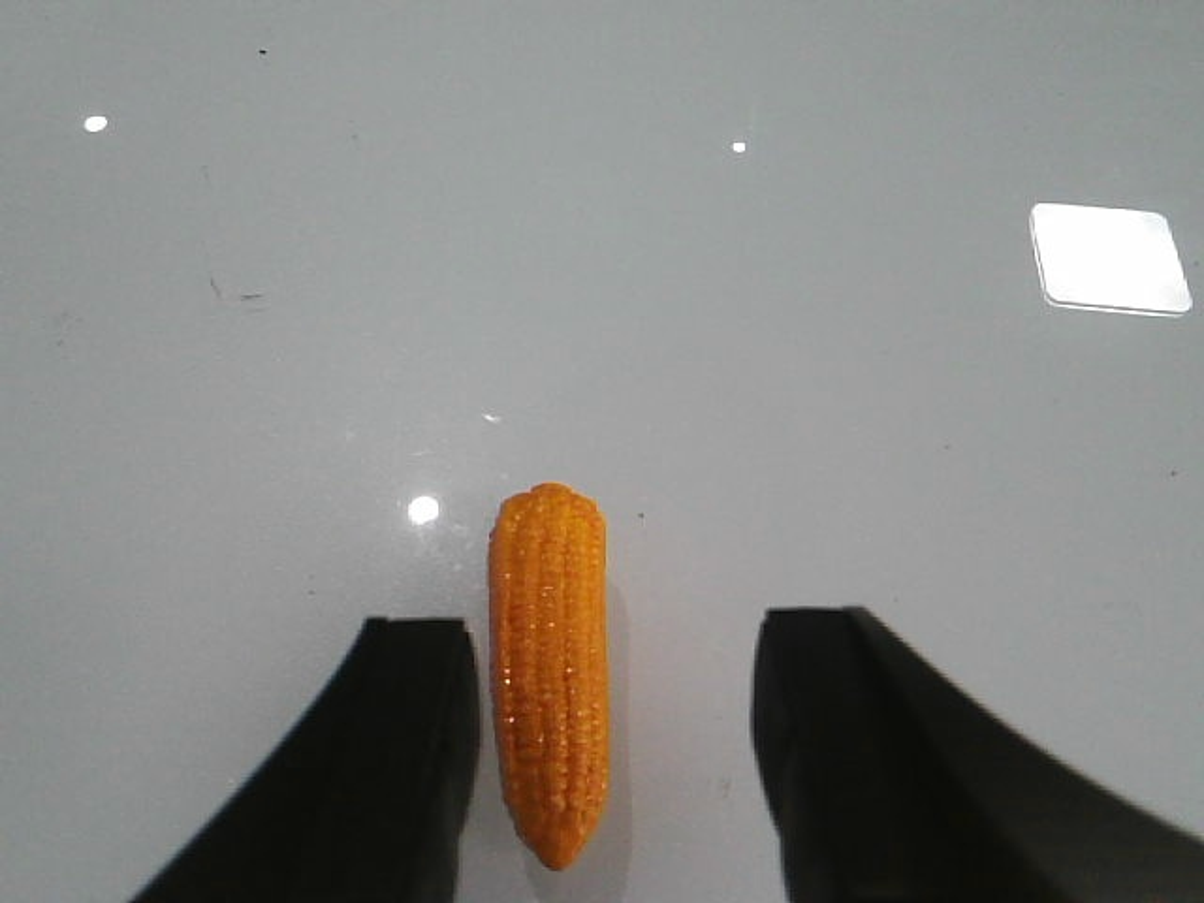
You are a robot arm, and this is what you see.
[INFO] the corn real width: 40mm
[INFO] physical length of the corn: 136mm
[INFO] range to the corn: 348mm
